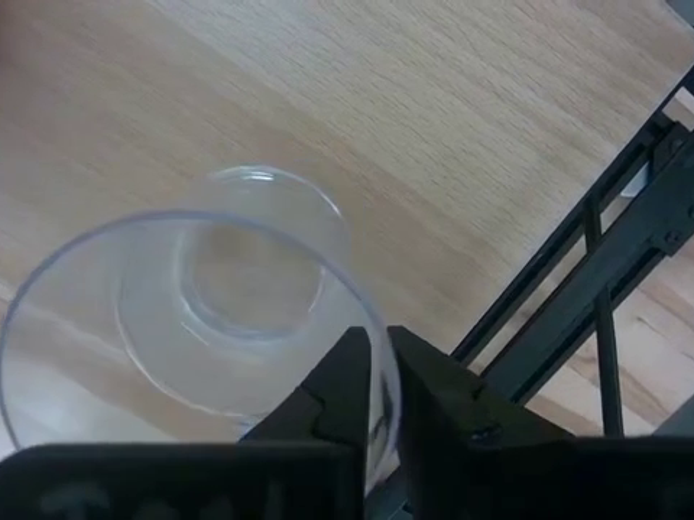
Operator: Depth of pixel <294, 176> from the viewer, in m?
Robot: Maybe 0.15 m.
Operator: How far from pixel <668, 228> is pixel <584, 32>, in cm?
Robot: The distance is about 21 cm.
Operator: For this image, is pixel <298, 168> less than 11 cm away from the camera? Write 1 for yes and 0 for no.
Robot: 0
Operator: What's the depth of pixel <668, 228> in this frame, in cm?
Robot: 30 cm, roughly.
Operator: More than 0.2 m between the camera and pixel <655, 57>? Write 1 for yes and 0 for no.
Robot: 0
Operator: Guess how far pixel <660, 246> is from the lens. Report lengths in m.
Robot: I'd say 0.30 m.
